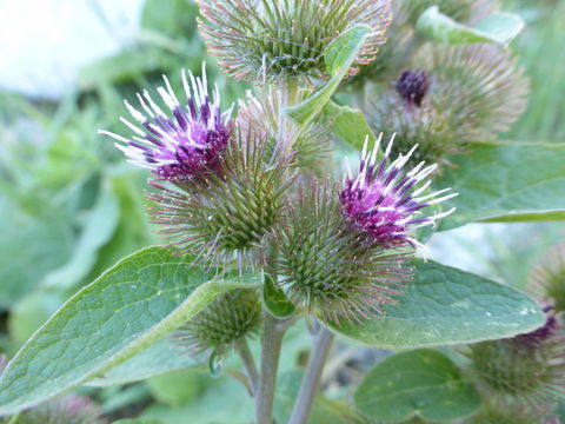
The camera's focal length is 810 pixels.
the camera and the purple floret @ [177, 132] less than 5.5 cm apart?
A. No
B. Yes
A
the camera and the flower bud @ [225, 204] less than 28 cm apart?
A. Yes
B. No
A
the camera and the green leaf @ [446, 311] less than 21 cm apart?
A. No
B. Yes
B
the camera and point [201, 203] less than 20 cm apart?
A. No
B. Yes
B
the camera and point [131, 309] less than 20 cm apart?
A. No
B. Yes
B
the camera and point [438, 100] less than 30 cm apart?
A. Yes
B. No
A
